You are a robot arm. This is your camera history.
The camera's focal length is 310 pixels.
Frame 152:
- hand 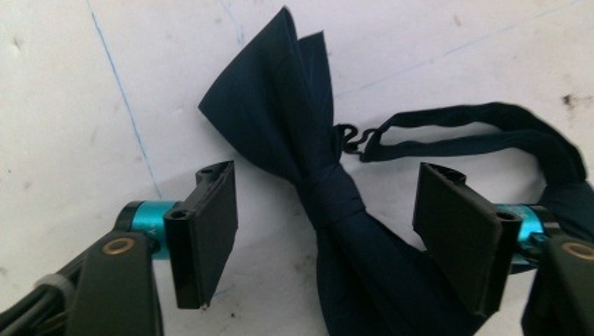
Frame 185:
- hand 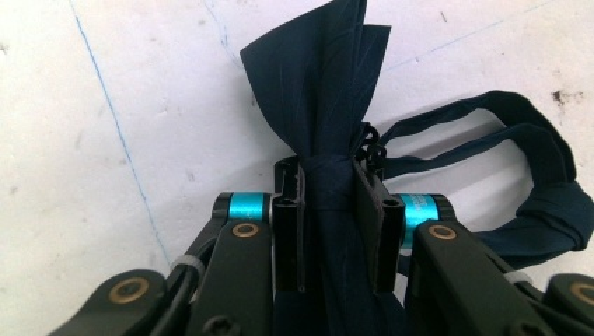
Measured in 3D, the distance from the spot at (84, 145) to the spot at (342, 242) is 10.9 cm.
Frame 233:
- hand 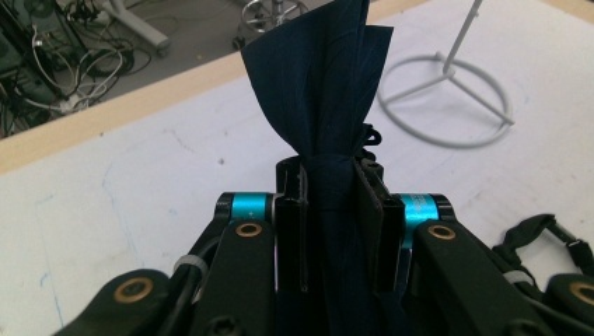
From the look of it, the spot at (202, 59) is 137.2 cm from the camera.
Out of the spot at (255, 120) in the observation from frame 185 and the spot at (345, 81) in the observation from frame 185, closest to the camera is the spot at (345, 81) in the observation from frame 185.
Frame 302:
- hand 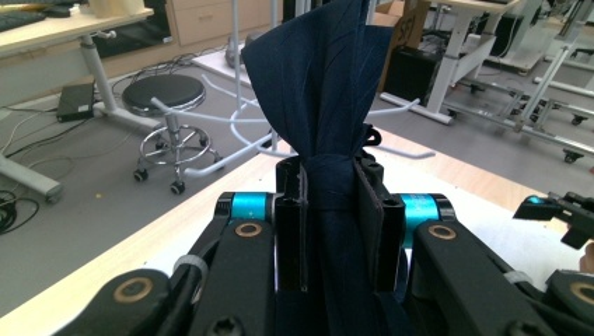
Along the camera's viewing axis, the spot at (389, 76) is 209.7 cm out.
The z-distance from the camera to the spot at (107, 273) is 37.5 cm.
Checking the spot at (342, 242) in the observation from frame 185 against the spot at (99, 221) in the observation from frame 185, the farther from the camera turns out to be the spot at (99, 221) in the observation from frame 185.
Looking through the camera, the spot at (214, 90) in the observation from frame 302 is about 217.6 cm away.
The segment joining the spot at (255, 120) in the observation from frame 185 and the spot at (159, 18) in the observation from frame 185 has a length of 6.2 cm.
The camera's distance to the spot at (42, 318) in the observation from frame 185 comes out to 11.0 cm.
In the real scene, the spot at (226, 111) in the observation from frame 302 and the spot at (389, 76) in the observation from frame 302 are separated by 113.9 cm, point to point.
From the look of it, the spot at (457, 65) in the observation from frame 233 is 35.2 cm from the camera.
